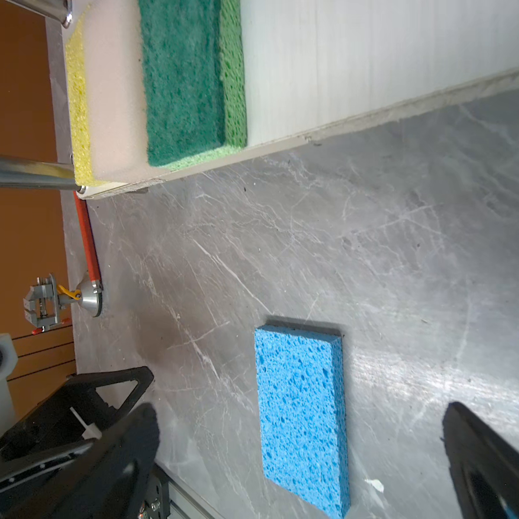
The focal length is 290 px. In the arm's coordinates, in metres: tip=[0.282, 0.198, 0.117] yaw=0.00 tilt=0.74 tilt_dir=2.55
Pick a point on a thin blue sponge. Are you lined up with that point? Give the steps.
Thin blue sponge: at (299, 357)
Going straight down, the gripper lands at: (408, 330)
Error right in the picture ~ -0.077 m
Error up in the picture ~ -0.032 m
Picture right, in the arm's axes = (cos(yaw), sin(yaw)) = (cos(0.00), sin(0.00)) = (1.000, 0.000)
Picture up, in the arm's axes = (-sin(yaw), cos(yaw)) = (0.000, 1.000)
Move = error right * picture right + error up * picture up = -0.077 * (1.000, 0.000) + (-0.032) * (0.000, 1.000) = (-0.077, -0.032) m
New position = tip + move = (0.282, 0.198) + (-0.077, -0.032) = (0.205, 0.166) m
Length of the move = sqrt((-0.077)**2 + (-0.032)**2) = 0.083 m
Lined up (within 0.02 m)? 0.083 >= 0.02, so no
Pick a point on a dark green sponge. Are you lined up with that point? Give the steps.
Dark green sponge: at (192, 47)
Going straight down, the gripper lands at: (408, 330)
Error right in the picture ~ -0.092 m
Error up in the picture ~ 0.149 m
Picture right, in the arm's axes = (cos(yaw), sin(yaw)) = (cos(0.00), sin(0.00)) = (1.000, 0.000)
Picture up, in the arm's axes = (-sin(yaw), cos(yaw)) = (0.000, 1.000)
Move = error right * picture right + error up * picture up = -0.092 * (1.000, 0.000) + 0.149 * (0.000, 1.000) = (-0.092, 0.149) m
New position = tip + move = (0.282, 0.198) + (-0.092, 0.149) = (0.190, 0.347) m
Length of the move = sqrt((-0.092)**2 + 0.149**2) = 0.175 m
Lined up (within 0.02 m)? 0.175 >= 0.02, so no
